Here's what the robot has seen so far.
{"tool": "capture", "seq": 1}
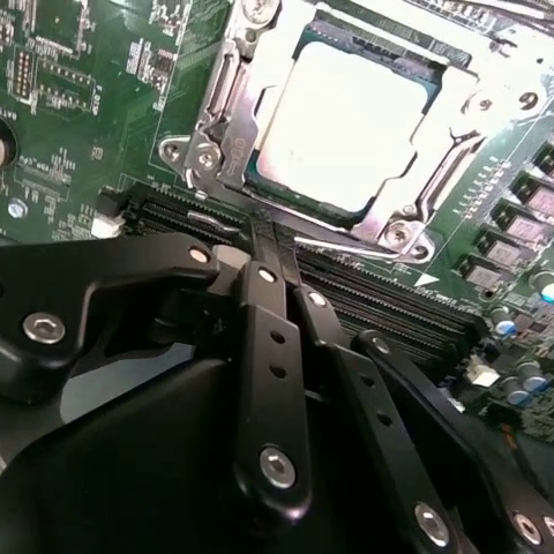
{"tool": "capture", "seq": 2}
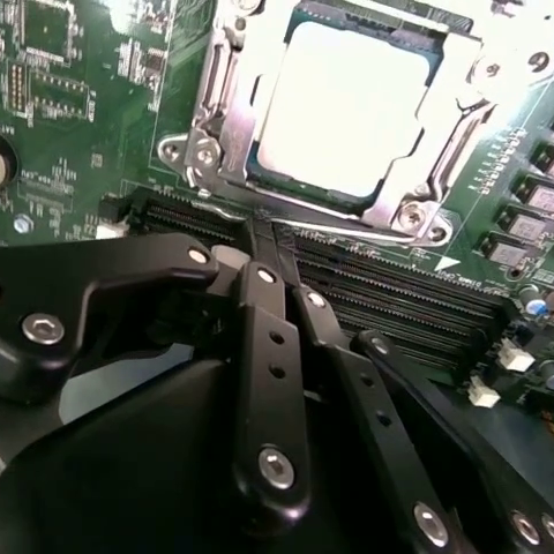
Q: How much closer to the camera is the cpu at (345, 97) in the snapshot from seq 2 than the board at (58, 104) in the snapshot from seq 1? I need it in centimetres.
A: 2.6
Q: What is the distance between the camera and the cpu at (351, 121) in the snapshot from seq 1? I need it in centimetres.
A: 13.5
